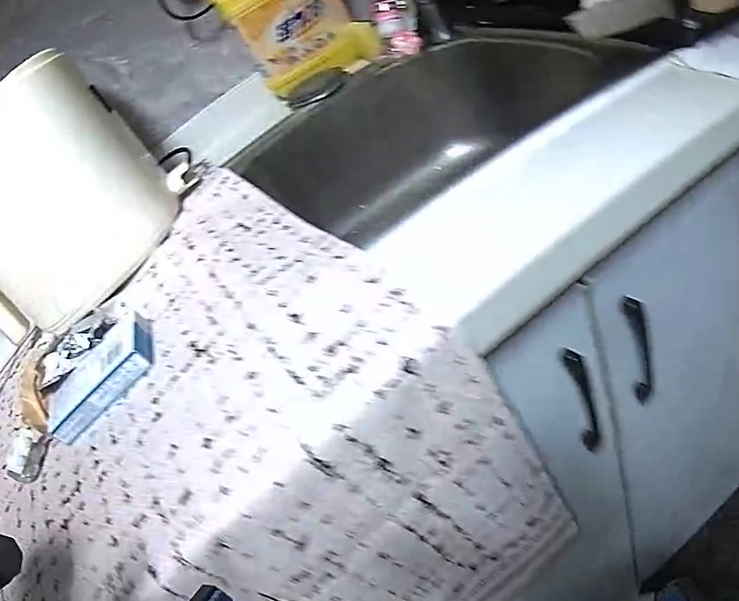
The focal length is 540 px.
The distance from the camera to the surface at column 636, row 236 comes out to 31 cm.
From the lens, the surface at column 104, row 517 is about 29 cm away.
In this image, the depth of the surface at column 563, row 160 is roughly 31 cm.
